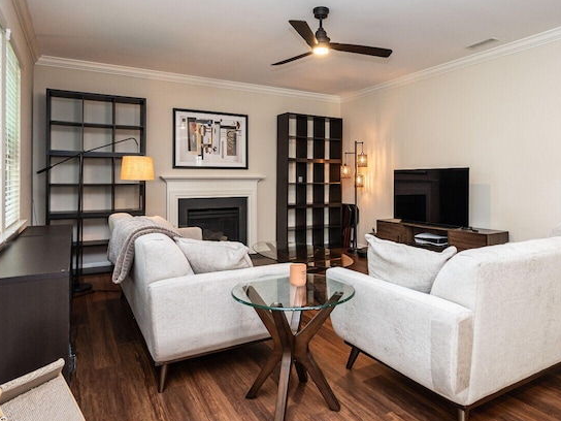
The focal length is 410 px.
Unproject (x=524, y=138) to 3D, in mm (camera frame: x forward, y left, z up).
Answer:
(4038, -2489, 731)

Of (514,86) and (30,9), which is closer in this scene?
(30,9)

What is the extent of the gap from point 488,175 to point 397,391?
307 centimetres

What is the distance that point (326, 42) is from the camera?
125 inches

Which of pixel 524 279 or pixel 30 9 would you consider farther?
pixel 30 9

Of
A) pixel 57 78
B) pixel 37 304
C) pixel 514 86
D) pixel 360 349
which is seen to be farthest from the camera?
pixel 57 78

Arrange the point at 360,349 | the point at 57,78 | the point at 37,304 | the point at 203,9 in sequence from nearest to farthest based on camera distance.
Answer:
the point at 37,304 → the point at 360,349 → the point at 203,9 → the point at 57,78

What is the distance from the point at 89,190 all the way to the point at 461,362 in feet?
15.3

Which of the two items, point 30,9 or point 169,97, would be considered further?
point 169,97

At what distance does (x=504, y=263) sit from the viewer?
1751 millimetres

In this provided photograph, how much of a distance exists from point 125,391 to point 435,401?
1.66 metres

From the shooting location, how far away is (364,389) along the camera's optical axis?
226 cm

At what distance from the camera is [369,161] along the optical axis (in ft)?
20.2

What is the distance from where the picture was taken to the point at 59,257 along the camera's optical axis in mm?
2194

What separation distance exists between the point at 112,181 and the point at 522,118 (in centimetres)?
461

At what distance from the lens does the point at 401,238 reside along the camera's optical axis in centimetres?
507

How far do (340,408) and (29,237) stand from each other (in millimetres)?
2435

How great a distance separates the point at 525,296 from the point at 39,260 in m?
2.33

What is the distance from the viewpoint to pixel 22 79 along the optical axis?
12.2ft

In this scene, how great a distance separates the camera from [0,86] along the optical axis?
259 centimetres

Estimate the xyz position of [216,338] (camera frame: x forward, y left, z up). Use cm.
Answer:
(237, 36, -73)

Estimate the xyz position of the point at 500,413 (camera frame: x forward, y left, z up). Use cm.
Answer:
(199, -108, -99)

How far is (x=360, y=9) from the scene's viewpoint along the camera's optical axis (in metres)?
3.29
